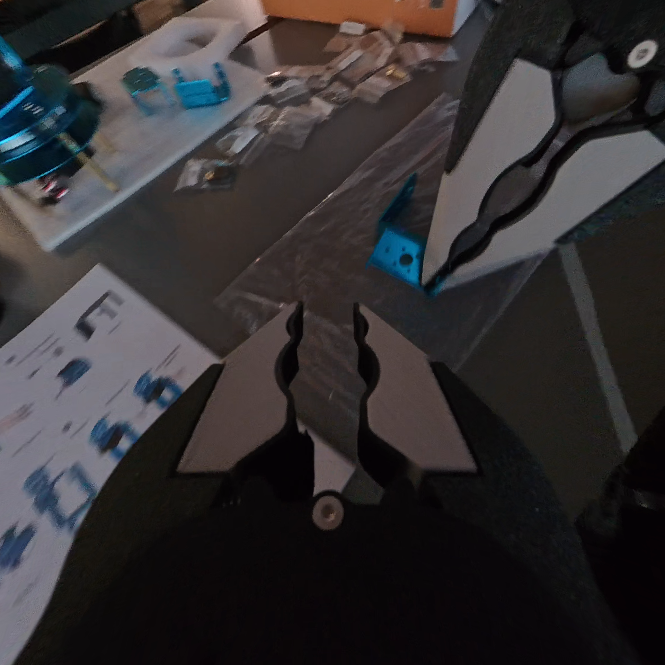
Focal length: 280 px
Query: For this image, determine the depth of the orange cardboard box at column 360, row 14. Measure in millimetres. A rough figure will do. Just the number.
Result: 347
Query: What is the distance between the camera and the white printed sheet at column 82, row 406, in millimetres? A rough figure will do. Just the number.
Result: 201
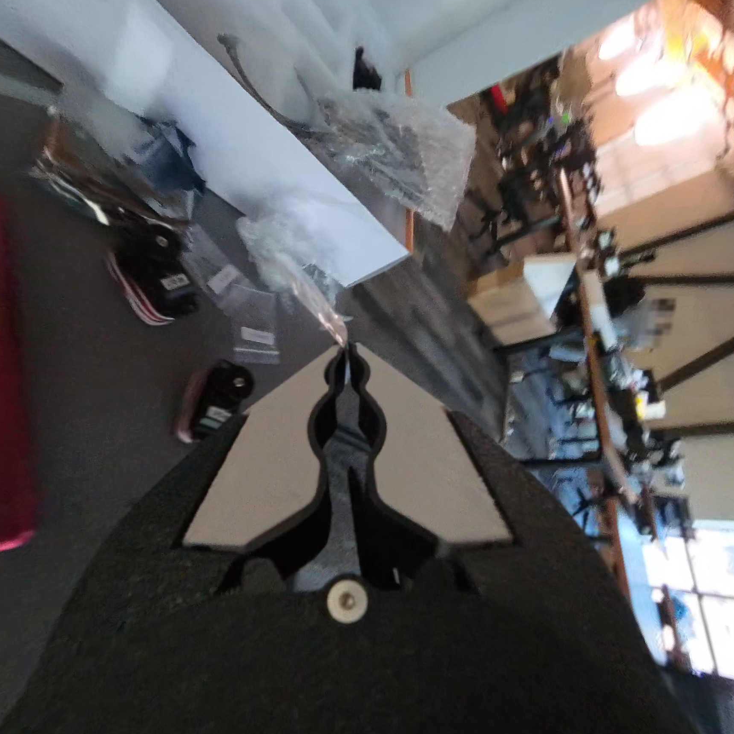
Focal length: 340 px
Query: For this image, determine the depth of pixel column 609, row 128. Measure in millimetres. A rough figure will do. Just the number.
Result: 5347
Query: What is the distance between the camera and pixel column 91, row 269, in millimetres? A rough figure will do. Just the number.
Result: 195
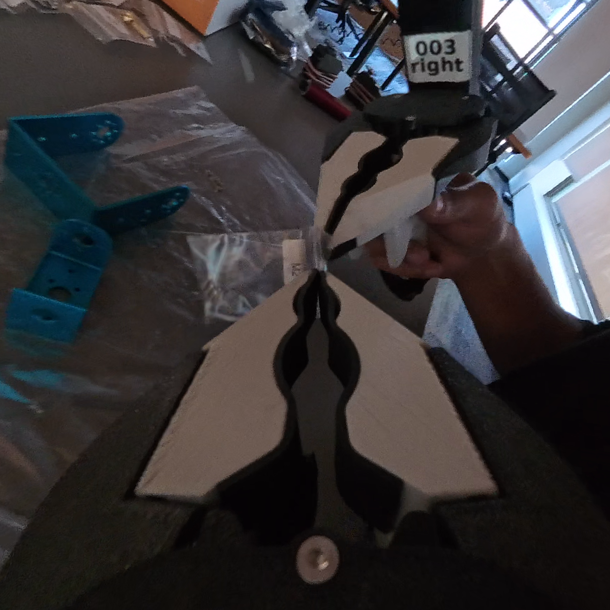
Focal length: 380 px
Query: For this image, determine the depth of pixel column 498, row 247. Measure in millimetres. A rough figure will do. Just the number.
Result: 281
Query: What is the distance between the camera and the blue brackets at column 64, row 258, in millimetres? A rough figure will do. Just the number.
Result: 180
